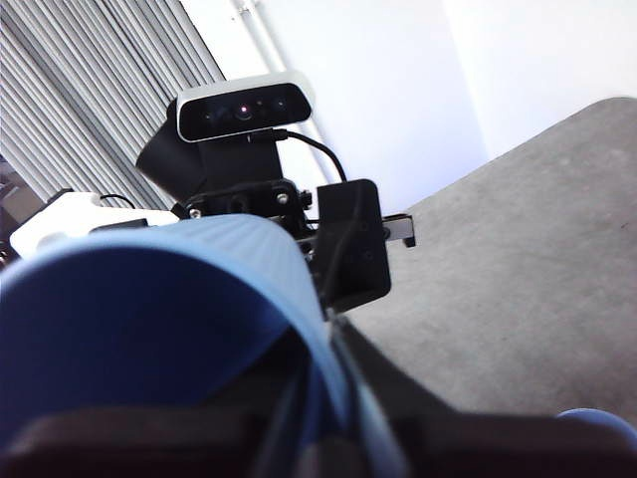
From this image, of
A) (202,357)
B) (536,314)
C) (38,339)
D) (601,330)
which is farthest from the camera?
(536,314)

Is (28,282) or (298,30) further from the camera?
(298,30)

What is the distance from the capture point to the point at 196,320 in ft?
0.61

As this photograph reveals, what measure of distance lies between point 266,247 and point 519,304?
0.59 metres

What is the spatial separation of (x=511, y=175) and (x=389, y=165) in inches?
29.08

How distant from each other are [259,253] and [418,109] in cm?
148.6

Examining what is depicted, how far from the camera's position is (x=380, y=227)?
247 mm

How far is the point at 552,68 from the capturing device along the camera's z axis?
1.10 m

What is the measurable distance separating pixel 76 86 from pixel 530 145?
48.80 inches

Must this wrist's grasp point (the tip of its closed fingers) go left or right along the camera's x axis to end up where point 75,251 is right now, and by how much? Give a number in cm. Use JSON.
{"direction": "left", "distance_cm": 5.7}

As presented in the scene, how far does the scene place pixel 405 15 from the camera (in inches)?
53.32

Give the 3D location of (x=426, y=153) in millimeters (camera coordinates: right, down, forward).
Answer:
(353, -296, 1587)

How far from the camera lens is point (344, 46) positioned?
54.39 inches

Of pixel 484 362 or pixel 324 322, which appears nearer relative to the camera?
pixel 324 322

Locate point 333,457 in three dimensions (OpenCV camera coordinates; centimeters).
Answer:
(0.1, 3.9, 8.0)

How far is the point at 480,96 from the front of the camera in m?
1.46

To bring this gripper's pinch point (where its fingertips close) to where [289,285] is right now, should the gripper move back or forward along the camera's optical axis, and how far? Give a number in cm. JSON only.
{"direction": "back", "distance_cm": 1.8}

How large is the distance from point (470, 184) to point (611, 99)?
0.34 meters

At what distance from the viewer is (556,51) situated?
1.06 m

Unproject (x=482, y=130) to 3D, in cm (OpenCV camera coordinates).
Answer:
(53.9, -36.9, 155.9)

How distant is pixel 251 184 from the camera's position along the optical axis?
25.7 centimetres

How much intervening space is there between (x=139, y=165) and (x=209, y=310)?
0.470 ft

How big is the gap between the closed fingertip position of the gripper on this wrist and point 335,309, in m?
0.12

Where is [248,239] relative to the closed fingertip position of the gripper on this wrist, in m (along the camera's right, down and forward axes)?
(-0.026, -0.029, 0.017)

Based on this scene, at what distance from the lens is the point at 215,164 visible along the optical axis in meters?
0.26

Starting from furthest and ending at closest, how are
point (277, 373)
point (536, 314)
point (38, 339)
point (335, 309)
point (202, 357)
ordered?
point (536, 314) → point (335, 309) → point (202, 357) → point (38, 339) → point (277, 373)

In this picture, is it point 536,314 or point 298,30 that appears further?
point 298,30
